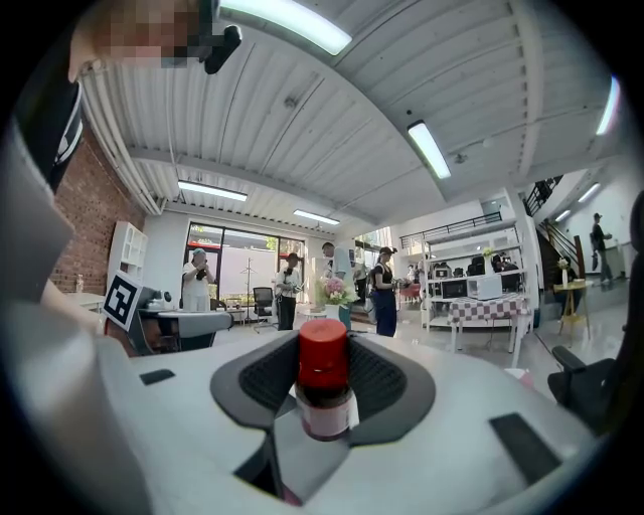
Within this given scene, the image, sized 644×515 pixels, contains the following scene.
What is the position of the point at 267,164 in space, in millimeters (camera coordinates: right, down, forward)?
(-898, -1448, 2185)

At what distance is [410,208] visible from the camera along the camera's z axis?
3.570 m

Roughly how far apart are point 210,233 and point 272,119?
3.475 meters

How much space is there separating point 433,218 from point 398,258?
2671mm

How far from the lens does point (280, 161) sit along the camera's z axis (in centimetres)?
214.7

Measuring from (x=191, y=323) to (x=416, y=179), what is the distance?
336.9 centimetres

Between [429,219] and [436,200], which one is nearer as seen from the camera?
[436,200]

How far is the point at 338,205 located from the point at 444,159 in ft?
7.629

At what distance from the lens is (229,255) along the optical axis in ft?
12.600

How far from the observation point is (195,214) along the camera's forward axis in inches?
128.20

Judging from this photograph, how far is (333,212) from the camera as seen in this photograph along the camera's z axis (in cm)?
370.5

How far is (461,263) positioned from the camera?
5007 millimetres

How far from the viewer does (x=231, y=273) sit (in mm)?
3811

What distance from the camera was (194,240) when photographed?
334.3 cm

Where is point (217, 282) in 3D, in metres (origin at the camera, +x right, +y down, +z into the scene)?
(-2.802, 0.775, 3.567)

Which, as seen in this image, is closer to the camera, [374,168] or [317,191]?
[374,168]

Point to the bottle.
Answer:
[324, 387]

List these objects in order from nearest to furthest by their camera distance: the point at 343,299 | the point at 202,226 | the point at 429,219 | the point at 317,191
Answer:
1. the point at 343,299
2. the point at 317,191
3. the point at 202,226
4. the point at 429,219
